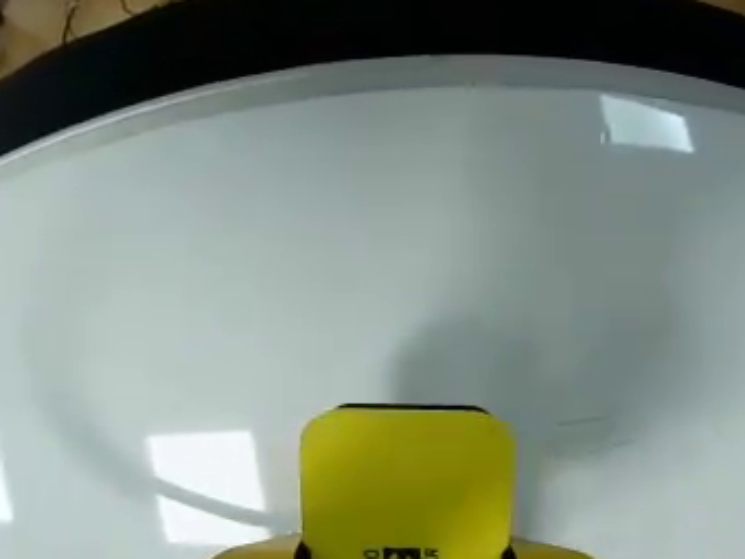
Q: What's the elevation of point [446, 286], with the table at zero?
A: about 0 millimetres
